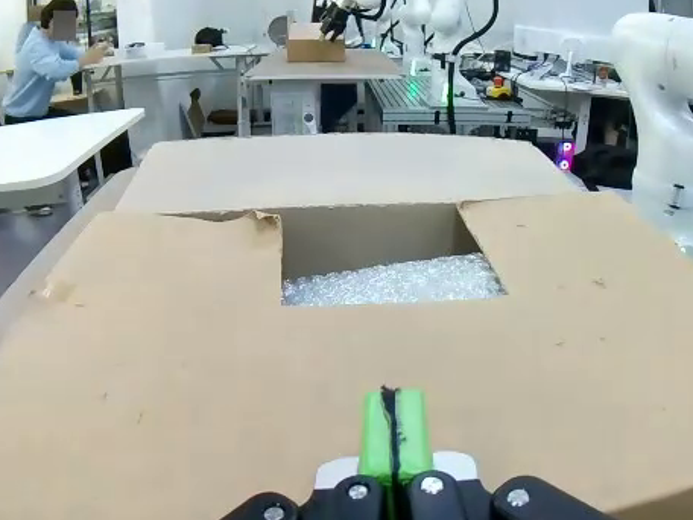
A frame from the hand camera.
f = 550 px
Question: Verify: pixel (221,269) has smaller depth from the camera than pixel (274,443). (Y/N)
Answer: N.

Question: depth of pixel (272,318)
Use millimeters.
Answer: 227 millimetres.

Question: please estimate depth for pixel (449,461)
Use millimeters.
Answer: 120 millimetres.

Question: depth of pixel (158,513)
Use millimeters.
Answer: 137 millimetres.

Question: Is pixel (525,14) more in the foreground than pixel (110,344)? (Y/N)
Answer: N.

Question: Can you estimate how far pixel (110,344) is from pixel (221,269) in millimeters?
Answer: 73 millimetres.

